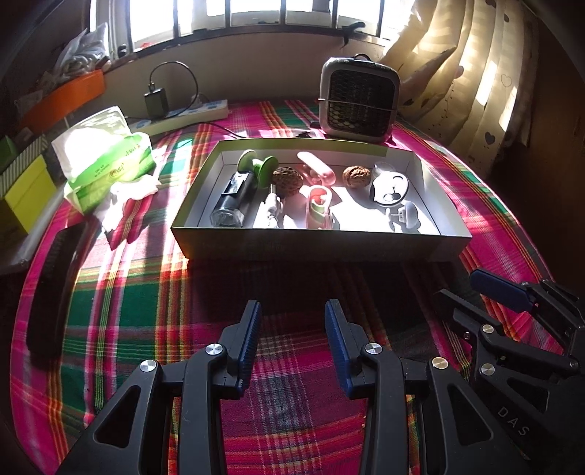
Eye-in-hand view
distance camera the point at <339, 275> 16.6 cm
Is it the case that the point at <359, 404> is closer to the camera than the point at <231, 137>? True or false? true
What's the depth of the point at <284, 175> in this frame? 19.8 cm
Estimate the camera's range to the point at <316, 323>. 14.2 cm
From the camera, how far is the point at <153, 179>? 22.4 cm
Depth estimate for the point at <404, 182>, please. 20.3 cm
